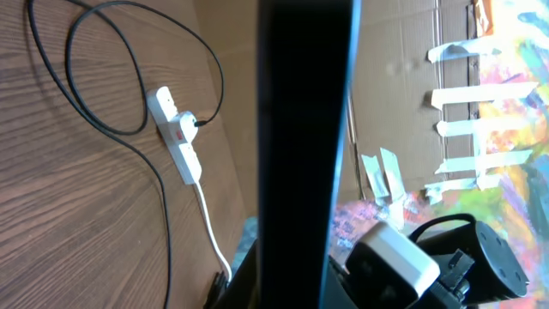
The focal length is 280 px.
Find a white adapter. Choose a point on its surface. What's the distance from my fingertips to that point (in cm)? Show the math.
Where the fingertips would meet: at (272, 253), depth: about 9.5 cm
White adapter: at (177, 129), depth: about 50.9 cm
Ahead = object depth - fingertip depth = 50.9 - 9.5 = 41.4 cm
Right of the fingertips: about -17.7 cm
Down from the fingertips: about -8.1 cm
Total distance = sqrt(ahead^2 + right^2 + down^2) = sqrt(41.4^2 + (-17.7)^2 + (-8.1)^2) = 45.7 cm
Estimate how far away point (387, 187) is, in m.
1.038
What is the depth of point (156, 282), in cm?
42.9
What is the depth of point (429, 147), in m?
0.988
